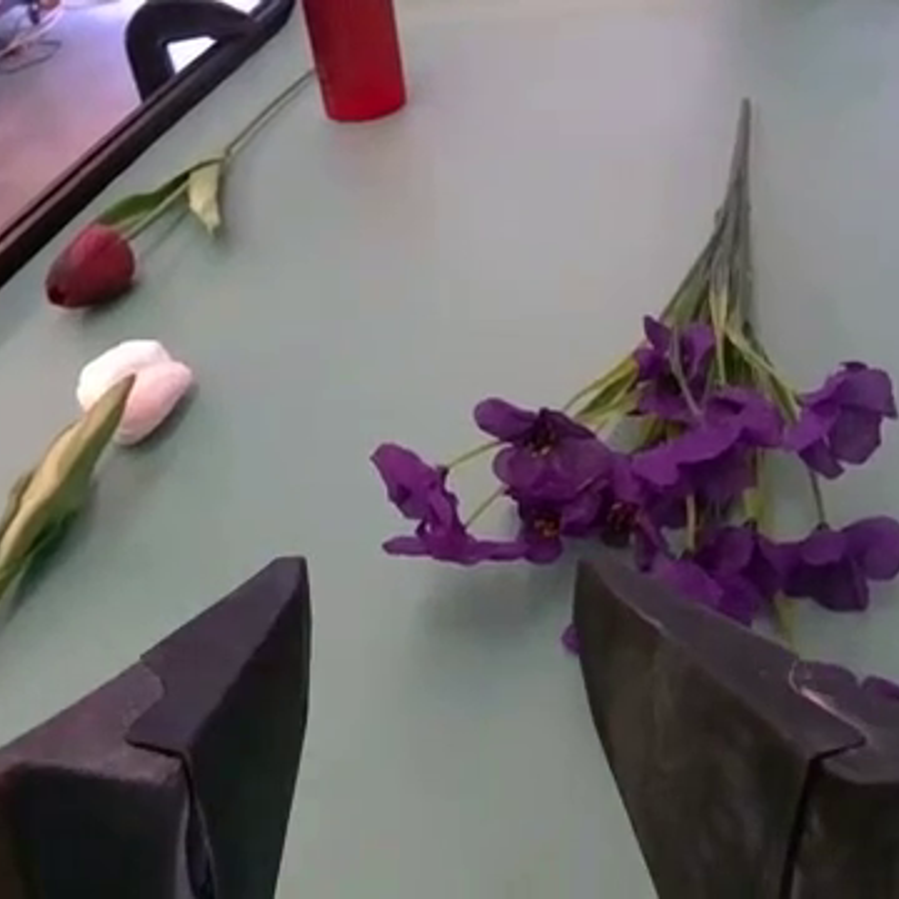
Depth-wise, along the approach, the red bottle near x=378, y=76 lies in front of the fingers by 42cm.
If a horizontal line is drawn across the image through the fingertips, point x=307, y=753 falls below it.
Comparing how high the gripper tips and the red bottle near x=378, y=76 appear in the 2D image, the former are lower.
